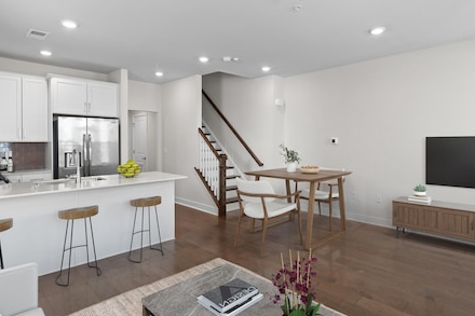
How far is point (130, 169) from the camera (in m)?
3.94
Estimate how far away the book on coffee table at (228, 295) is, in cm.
180.2
